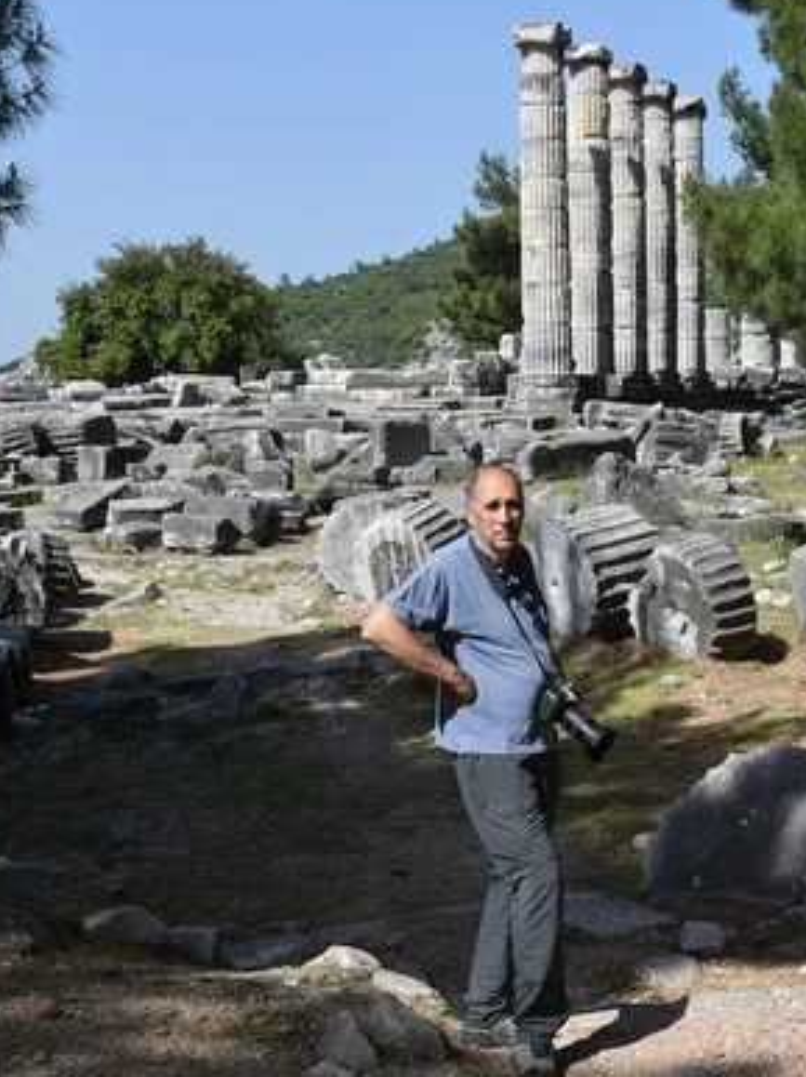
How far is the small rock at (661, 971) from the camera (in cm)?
562.1
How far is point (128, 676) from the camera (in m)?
11.188
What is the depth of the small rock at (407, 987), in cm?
502.0
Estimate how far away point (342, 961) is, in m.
5.195
